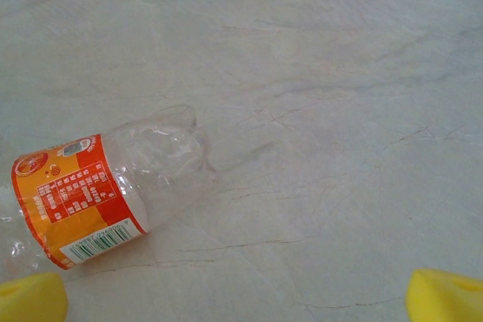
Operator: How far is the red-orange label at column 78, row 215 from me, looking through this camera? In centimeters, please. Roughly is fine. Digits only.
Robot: 15
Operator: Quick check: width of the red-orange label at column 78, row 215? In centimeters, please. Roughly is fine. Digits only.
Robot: 4
